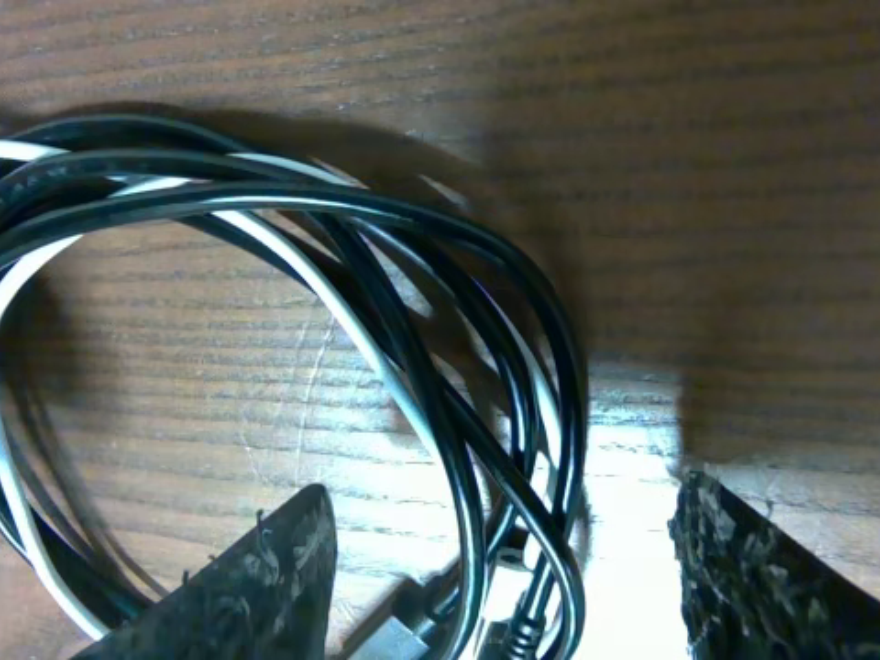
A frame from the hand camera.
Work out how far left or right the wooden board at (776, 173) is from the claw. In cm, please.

right by 4.1 centimeters

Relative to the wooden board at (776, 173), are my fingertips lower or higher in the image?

lower

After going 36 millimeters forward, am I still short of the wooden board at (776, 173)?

no

